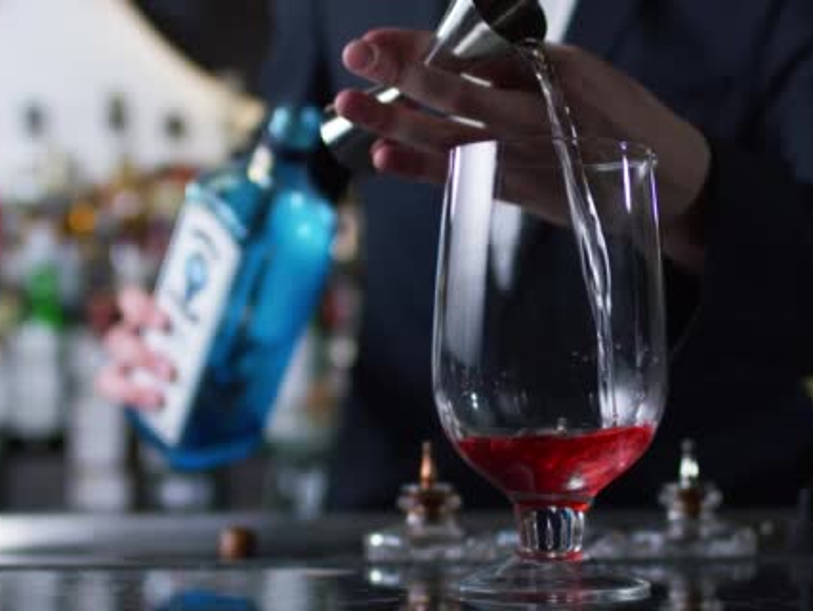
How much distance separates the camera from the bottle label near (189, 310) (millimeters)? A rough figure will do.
Approximately 1434 mm.
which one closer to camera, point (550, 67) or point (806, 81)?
Point (550, 67).
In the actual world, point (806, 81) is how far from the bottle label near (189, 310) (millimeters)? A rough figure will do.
Approximately 414 mm.
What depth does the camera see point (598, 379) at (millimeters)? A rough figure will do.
Approximately 1016 mm.
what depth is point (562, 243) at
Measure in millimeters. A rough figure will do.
Approximately 1029 mm.
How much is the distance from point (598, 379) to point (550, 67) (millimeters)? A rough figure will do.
Approximately 191 mm.
